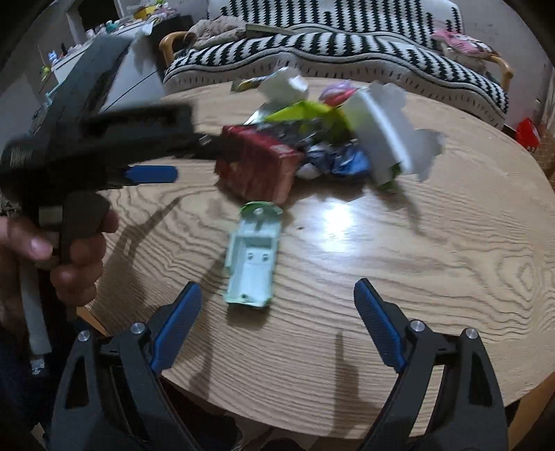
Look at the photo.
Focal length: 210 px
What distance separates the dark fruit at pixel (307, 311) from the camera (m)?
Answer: no dark fruit in this image
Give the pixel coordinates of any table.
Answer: (451, 260)
